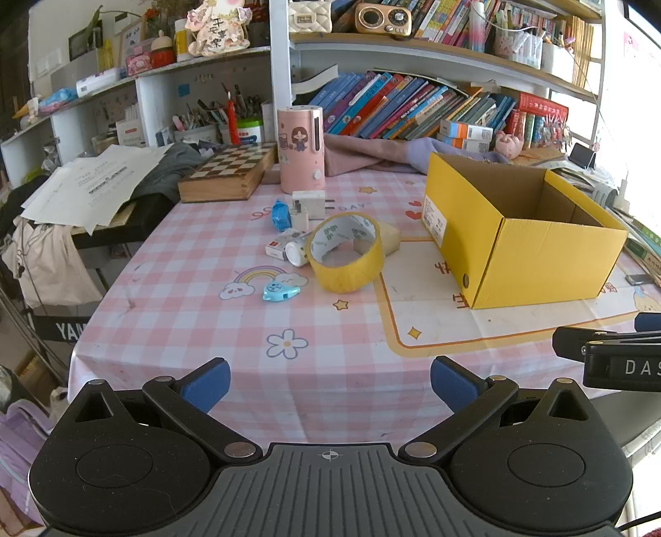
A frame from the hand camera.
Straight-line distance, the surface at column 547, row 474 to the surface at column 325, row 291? 320 mm
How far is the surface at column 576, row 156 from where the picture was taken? 649 mm
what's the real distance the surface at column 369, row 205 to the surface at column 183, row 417 508 mm
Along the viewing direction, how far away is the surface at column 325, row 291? 357 mm
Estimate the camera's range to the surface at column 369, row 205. 534 mm
